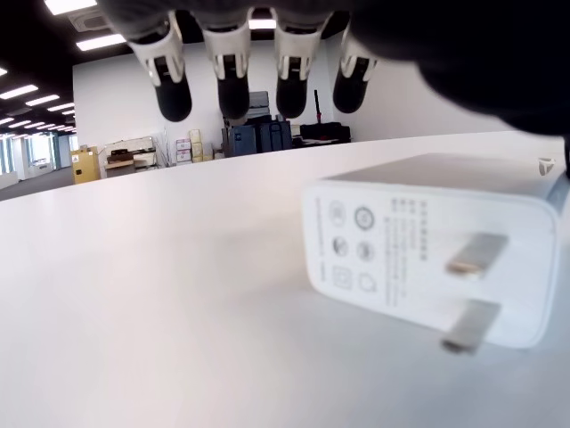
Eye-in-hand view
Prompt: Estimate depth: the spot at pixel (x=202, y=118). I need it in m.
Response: 6.27 m.

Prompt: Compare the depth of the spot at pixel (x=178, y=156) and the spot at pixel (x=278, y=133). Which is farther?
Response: The spot at pixel (x=178, y=156).

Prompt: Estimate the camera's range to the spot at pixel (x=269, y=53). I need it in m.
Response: 6.35 m.

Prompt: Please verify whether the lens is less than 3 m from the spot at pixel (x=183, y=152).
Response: Nope.

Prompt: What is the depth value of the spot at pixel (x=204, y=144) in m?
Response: 6.40 m.

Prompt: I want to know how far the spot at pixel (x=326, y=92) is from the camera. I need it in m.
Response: 6.80 m.

